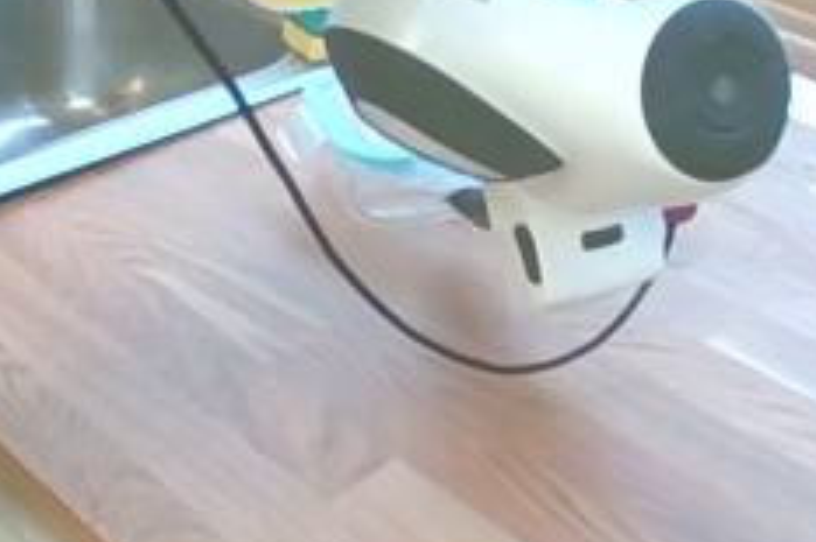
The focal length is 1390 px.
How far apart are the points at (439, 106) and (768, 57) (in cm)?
12.1
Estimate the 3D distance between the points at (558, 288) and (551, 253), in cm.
1.8
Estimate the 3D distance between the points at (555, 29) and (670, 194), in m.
0.082
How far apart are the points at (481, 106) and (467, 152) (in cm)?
2.3
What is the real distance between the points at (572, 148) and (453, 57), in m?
0.061
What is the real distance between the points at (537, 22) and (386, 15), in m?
0.057
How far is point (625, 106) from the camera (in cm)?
50.5
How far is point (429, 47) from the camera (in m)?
0.529
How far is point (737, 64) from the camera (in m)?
0.509
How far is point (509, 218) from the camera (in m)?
0.732
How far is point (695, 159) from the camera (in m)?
0.507
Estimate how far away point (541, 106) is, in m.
0.528
